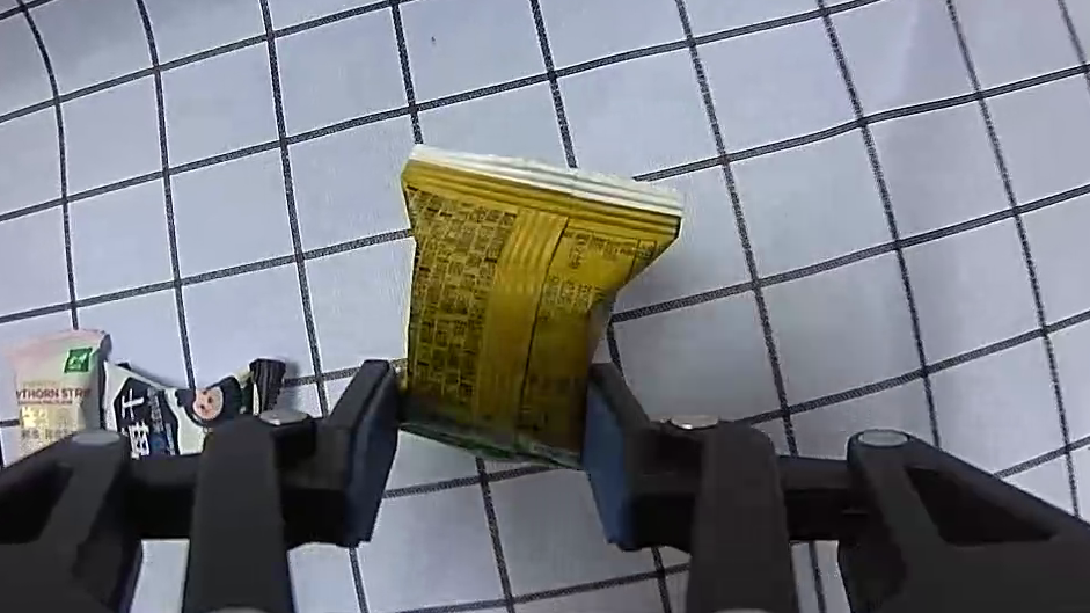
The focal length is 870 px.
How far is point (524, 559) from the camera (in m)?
0.217
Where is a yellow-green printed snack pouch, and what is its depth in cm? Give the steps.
Location: (521, 305)
Endpoints: (502, 451), (546, 165)
Apparent size = √((546 - 502)² + (451 - 165)²) = 289 px
True size ≈ 4.7 cm
Distance = focal length × true size / apparent size = 870 × 4.7 / 289 = 14.1 cm
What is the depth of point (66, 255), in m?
0.260
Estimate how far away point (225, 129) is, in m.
0.260
